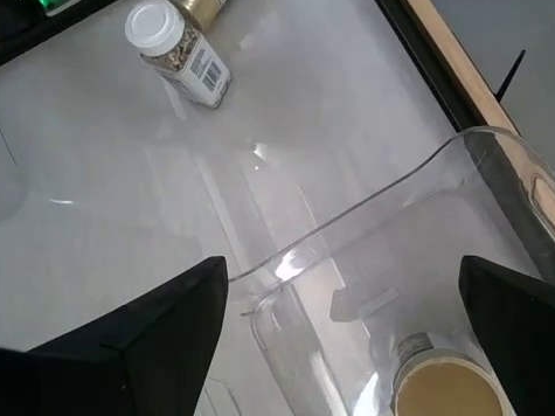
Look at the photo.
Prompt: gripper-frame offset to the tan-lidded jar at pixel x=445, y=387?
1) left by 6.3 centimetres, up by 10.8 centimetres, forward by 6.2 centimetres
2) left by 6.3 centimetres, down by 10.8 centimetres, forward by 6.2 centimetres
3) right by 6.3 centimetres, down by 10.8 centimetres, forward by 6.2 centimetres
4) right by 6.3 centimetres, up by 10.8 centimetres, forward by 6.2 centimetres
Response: 3

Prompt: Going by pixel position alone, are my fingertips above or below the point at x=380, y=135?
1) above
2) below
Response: 2

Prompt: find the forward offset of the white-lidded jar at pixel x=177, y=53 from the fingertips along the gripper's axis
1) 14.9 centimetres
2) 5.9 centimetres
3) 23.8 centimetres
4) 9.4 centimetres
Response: 3

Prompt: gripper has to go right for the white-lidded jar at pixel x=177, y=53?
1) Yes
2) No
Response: 2

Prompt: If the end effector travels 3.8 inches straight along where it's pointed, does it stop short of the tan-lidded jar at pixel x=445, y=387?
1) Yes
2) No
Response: 2

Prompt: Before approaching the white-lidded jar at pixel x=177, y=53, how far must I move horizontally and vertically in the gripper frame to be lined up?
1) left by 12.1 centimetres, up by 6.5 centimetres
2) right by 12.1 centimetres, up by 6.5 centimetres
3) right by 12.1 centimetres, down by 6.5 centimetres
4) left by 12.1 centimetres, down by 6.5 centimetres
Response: 1

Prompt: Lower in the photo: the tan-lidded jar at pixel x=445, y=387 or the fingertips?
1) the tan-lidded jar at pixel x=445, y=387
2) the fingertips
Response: 1

